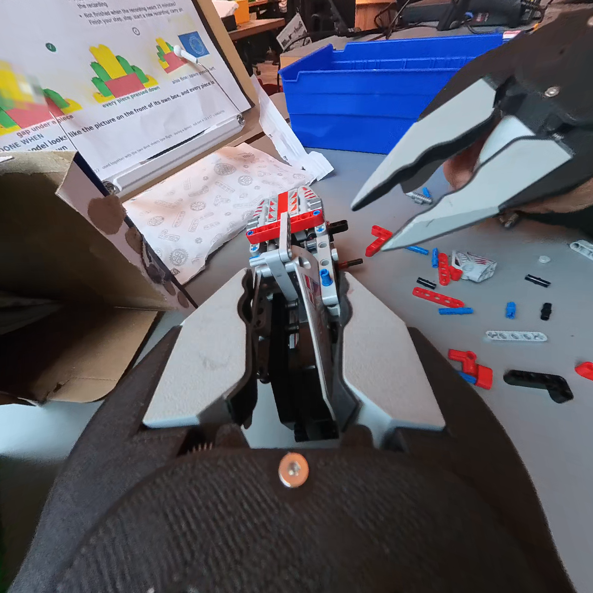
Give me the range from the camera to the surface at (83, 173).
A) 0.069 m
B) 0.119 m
B
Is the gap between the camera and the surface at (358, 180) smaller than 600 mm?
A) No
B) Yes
B
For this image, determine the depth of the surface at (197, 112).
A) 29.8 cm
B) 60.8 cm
A
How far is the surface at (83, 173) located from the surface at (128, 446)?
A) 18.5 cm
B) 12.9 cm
B
